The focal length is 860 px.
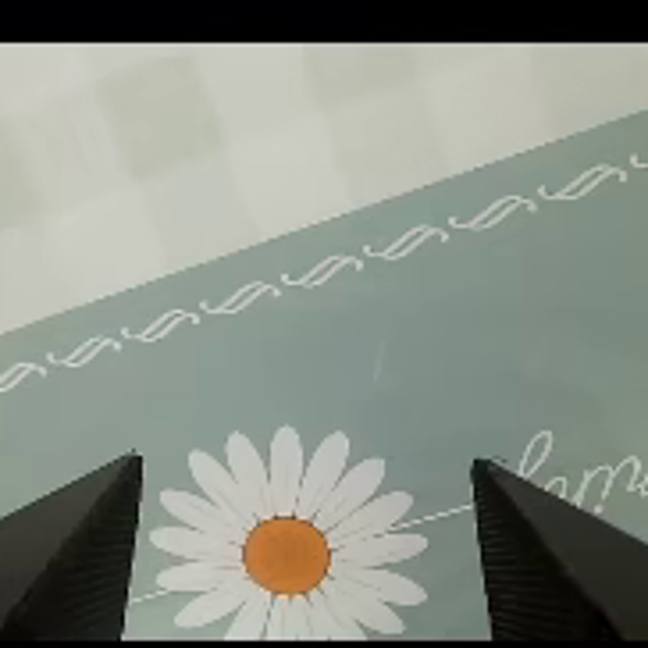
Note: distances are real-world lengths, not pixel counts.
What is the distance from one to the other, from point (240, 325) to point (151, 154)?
0.076 metres

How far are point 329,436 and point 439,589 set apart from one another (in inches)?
3.33

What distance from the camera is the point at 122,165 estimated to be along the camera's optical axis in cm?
33.8

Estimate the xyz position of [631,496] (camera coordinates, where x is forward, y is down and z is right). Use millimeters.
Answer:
(354, 72, 128)

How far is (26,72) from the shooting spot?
0.332 metres

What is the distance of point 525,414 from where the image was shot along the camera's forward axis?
349 mm

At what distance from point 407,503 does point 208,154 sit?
165 mm

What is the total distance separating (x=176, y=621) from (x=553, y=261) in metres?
0.226

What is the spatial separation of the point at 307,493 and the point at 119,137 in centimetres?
16.4

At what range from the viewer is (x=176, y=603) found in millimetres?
377

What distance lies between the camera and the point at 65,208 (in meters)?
0.343

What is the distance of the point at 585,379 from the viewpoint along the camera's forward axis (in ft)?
1.129

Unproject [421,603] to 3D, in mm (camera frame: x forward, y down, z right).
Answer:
(370, 122, 43)

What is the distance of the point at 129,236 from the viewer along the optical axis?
34.4cm

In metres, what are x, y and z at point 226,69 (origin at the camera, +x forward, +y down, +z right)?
(0.327, -0.096, -0.037)

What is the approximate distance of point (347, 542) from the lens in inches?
14.39

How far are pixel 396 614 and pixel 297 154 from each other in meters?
0.201

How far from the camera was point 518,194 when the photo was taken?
0.331m
